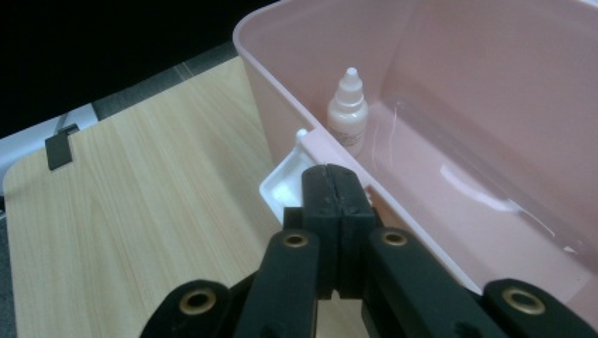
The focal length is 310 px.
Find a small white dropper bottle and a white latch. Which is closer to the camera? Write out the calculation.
Small white dropper bottle: pixel (347, 109), depth ≈ 21.7 cm
White latch: pixel (282, 185), depth ≈ 13.6 cm
Depths: 13.6 < 21.7
Closer to the camera: white latch
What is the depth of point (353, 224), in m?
0.074
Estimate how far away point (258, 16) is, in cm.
17.2
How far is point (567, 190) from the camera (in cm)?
20.5
